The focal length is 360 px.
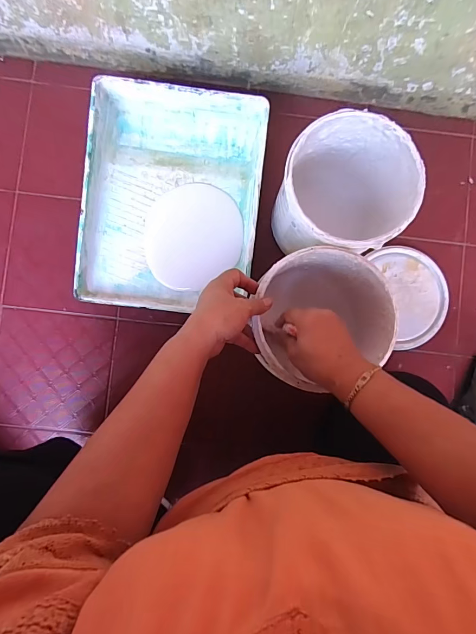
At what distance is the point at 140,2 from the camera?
0.516m

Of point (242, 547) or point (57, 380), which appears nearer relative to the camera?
point (242, 547)

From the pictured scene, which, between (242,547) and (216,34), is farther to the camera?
(216,34)

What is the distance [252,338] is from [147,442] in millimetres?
192

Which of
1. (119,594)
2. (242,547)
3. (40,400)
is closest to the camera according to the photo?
(119,594)

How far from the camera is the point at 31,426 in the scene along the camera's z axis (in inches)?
24.55

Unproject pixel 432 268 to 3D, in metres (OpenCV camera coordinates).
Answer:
(0.346, -0.086, 0.647)

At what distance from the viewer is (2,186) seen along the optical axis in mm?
637

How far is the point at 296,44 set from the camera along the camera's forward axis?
1.832 ft

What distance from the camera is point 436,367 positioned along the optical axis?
0.647 metres

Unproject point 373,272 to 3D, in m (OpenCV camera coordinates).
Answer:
(0.172, -0.056, 0.465)

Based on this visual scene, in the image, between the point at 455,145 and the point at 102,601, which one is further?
the point at 455,145

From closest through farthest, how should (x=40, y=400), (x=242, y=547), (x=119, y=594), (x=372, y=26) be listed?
1. (x=119, y=594)
2. (x=242, y=547)
3. (x=372, y=26)
4. (x=40, y=400)

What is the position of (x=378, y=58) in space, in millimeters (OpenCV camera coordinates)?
(217, -401, 565)

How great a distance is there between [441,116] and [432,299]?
0.337 m

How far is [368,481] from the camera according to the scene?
0.344 meters

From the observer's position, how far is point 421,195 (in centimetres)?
47.5

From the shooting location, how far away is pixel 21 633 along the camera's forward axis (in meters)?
0.172

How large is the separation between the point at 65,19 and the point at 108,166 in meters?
0.216

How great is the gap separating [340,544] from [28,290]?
627 mm

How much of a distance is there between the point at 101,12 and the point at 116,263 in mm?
368

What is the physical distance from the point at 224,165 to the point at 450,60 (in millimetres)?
376

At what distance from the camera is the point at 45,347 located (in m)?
0.632
